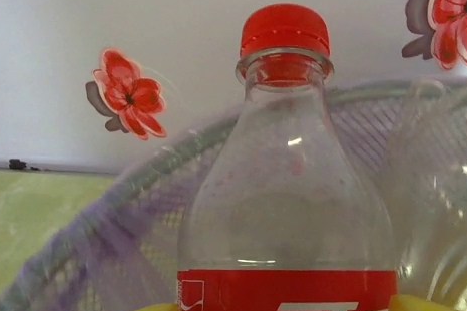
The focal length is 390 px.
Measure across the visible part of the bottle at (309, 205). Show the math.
Physical span ≈ 5.0 cm
Edges: (190, 204), (383, 206)
Apparent span = √((383 − 190)² + (206 − 204)²) = 193 px
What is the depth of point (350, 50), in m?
0.346
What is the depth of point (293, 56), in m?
0.110
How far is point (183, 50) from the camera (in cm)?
36.5
